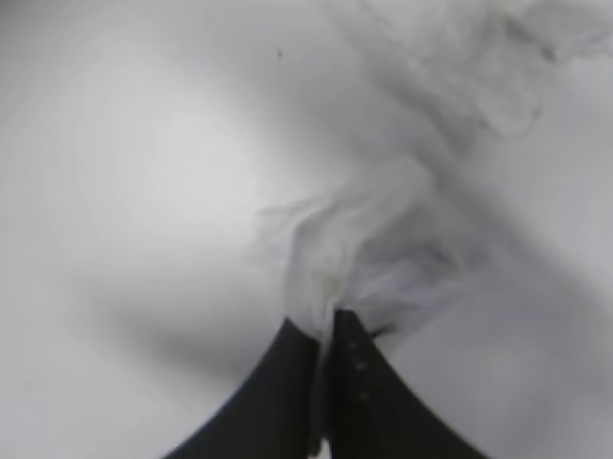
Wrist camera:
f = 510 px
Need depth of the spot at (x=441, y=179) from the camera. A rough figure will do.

15 centimetres

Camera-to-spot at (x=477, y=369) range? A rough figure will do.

16 centimetres

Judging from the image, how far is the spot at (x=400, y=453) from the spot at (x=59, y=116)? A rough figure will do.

12 centimetres

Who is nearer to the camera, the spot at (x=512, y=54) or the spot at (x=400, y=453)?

the spot at (x=400, y=453)

